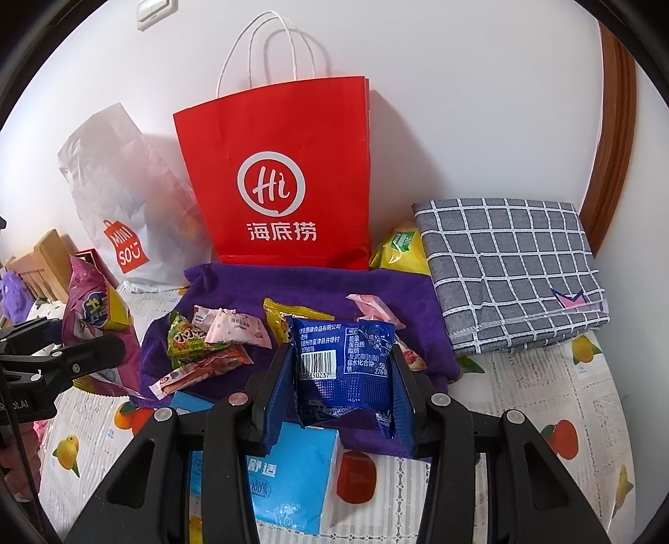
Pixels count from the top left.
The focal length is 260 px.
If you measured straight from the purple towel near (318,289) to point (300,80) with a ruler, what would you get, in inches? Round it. 10in.
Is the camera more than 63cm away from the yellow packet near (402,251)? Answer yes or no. No.
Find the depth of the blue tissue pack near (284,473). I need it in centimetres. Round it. 14cm.
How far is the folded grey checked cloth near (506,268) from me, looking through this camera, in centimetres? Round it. 31cm.
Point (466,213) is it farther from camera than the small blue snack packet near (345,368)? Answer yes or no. Yes.
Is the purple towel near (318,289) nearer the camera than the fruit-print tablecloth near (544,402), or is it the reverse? The fruit-print tablecloth.
